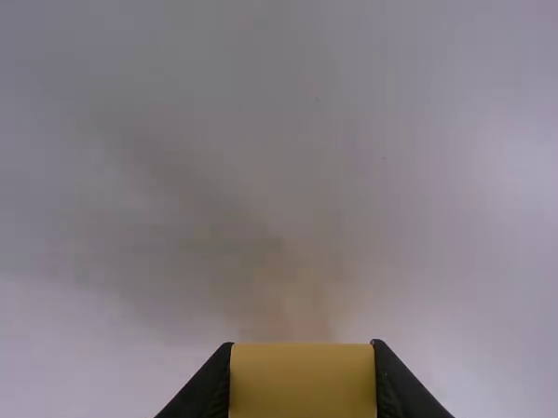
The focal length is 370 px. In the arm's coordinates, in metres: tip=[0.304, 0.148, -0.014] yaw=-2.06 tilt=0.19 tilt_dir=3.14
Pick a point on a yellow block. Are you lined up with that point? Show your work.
Yellow block: at (303, 397)
Where the gripper would land: (301, 361)
Offset right in the image ~ -0.001 m
Offset up in the image ~ 0.006 m (as if seen from straight overhead; perspective puts the point's pixel below the landing spot)
Image right, in the arm's axes = (cos(yaw), sin(yaw)) = (cos(-2.06), sin(-2.06)) = (-0.470, -0.883)
Image up, in the arm's axes = (-sin(yaw), cos(yaw)) = (0.883, -0.470)
Move = offset right * image right + offset up * image up = -0.001 * (-0.470, -0.883) + 0.006 * (0.883, -0.470) = (0.006, -0.002) m
New position = tip + move = (0.304, 0.148) + (0.006, -0.002) = (0.310, 0.146) m
Length of the move = sqrt(0.006**2 + (-0.002)**2) = 0.006 m
Lined up (within 0.02 m)? 0.006 < 0.02, so yes
